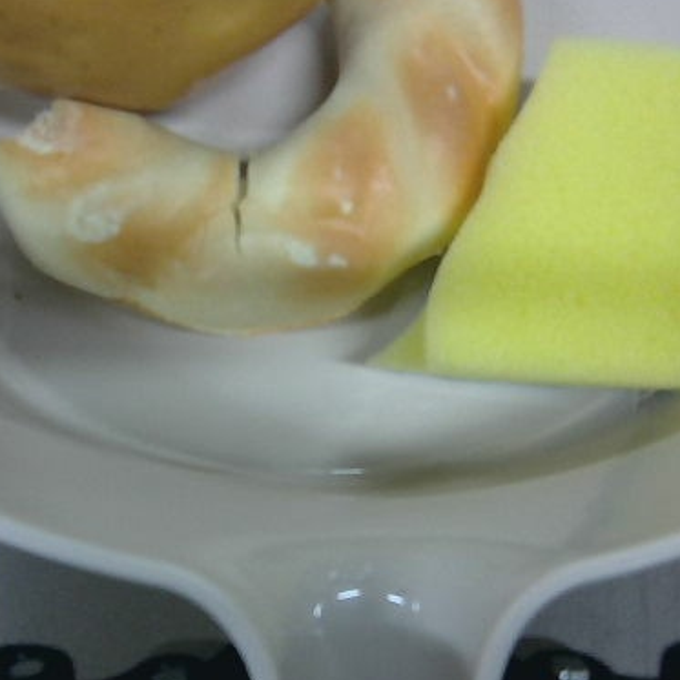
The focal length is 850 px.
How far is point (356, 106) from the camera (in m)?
0.146
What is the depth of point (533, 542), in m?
0.134
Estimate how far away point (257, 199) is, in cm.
14.4
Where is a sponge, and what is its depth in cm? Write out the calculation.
Location: (595, 267)
Endpoints: (564, 382), (584, 41)
Size in the image = √((584 − 564)² + (382 − 41)²) = 342 px
Actual size ≈ 5.9 cm
Depth = focal length × actual size / size in the image = 850 × 5.9 / 342 = 14.7 cm
